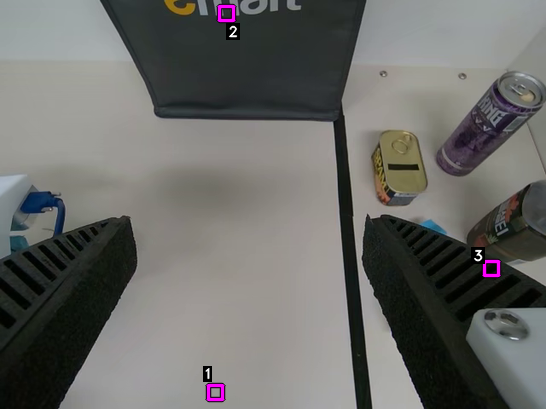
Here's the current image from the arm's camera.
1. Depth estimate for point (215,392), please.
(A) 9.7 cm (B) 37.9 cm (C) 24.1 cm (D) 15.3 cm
B
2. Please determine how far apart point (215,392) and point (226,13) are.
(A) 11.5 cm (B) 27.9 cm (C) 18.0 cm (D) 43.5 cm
D
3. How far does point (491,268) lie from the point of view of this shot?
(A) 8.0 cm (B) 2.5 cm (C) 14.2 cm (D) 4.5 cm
A
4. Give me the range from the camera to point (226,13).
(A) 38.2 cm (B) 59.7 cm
A
